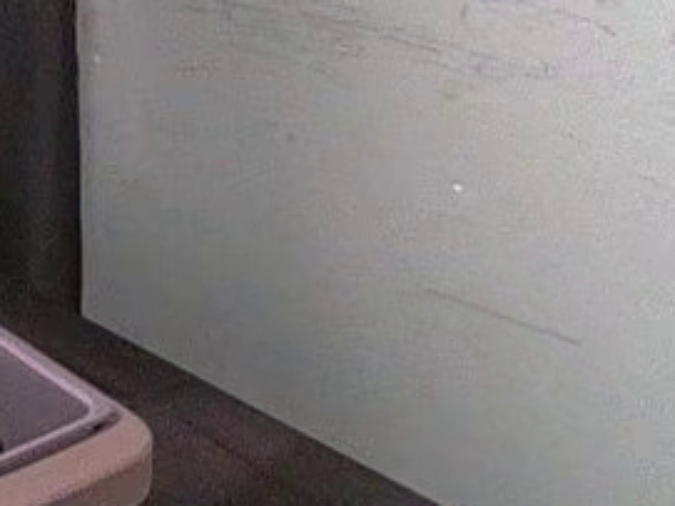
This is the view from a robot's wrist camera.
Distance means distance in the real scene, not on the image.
How far is pixel (46, 325) from pixel (633, 395)?
=> 417 millimeters
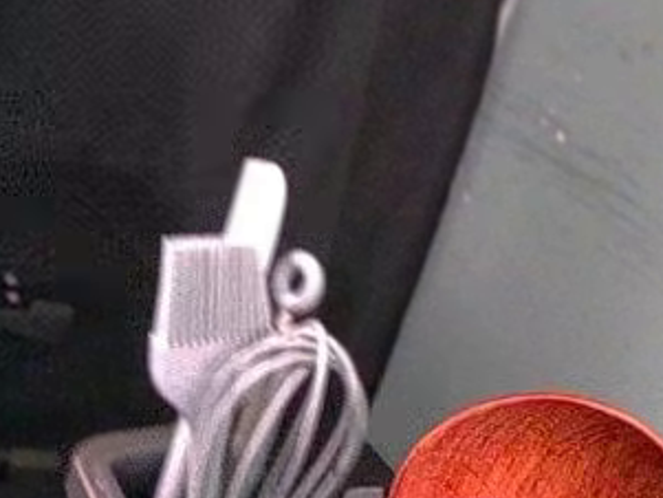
How far is pixel (64, 102) from pixel (128, 188)?
=> 97 millimeters
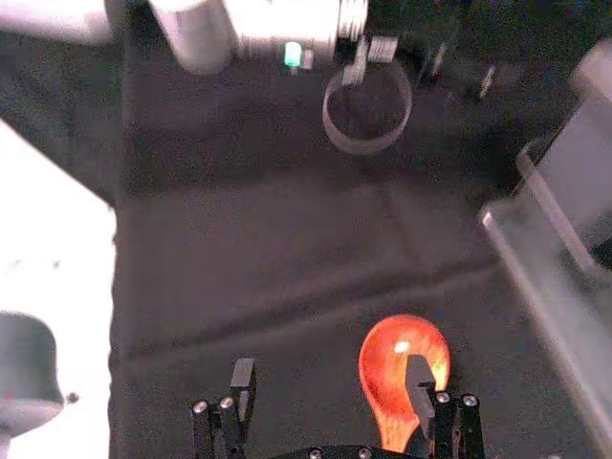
How far is pixel (70, 116) from pixel (453, 304)?
=> 479 millimeters
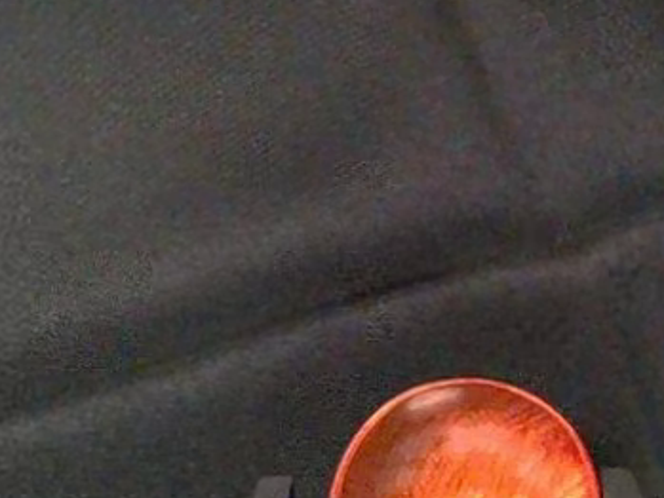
How far is pixel (480, 428) from pixel (191, 249)?
=> 103 millimeters
